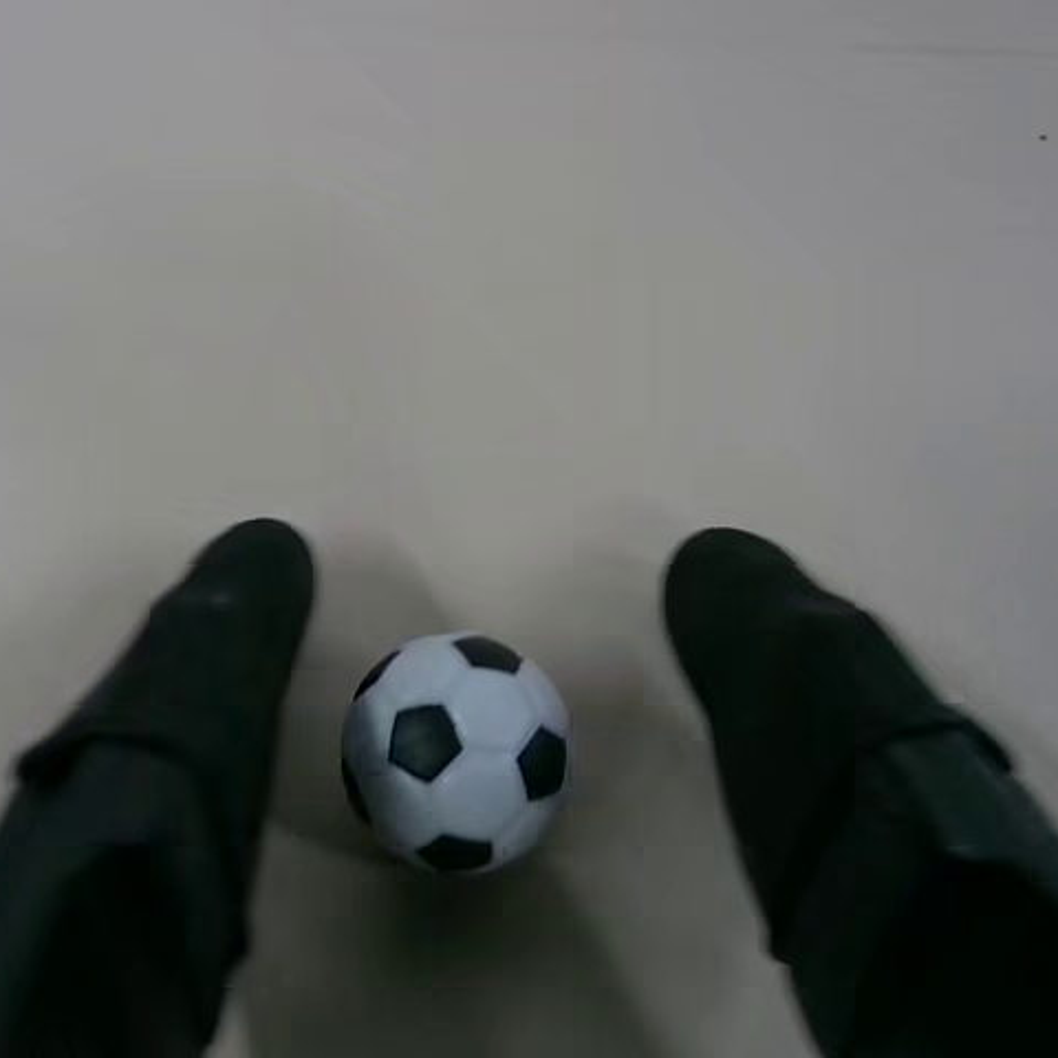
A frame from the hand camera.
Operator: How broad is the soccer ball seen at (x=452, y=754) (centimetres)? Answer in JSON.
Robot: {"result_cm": 2.3}
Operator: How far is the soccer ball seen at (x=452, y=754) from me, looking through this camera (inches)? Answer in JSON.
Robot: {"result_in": 3.2}
